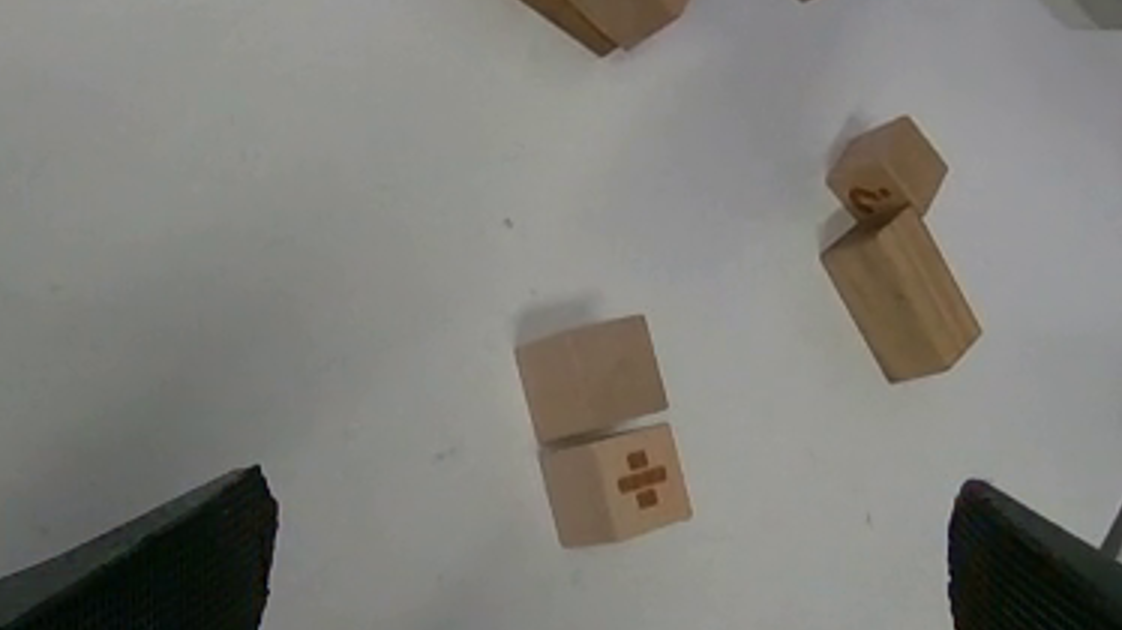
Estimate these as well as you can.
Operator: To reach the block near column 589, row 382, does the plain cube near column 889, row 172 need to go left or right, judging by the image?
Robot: Left.
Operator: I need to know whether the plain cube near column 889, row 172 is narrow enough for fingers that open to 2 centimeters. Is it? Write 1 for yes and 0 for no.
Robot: 0
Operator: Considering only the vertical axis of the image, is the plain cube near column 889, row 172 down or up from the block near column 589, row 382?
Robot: Up.
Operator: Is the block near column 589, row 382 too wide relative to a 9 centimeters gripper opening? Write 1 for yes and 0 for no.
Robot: 0
